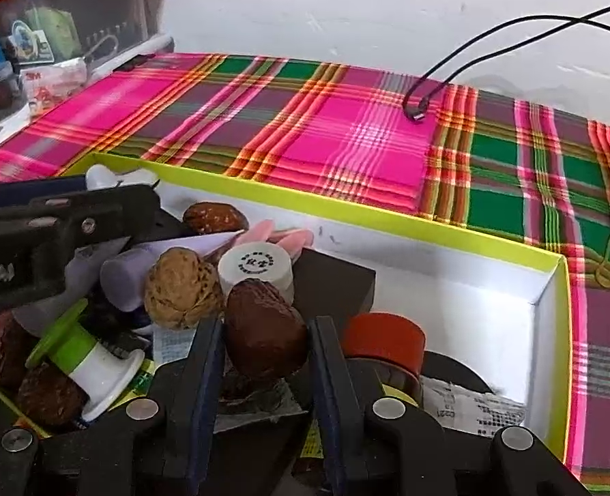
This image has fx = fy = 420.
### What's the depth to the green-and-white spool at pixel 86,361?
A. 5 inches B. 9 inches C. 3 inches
A

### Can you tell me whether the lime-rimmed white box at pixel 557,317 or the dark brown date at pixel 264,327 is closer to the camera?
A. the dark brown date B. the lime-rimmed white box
A

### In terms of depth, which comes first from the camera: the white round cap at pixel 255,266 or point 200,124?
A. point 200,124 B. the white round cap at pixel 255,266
B

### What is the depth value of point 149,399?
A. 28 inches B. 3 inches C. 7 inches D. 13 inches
B

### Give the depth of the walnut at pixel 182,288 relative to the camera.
5 inches

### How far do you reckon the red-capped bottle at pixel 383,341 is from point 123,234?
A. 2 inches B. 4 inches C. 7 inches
B

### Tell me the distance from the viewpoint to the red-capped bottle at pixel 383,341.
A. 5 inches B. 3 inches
A

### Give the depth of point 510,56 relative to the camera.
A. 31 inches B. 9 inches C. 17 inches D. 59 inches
C

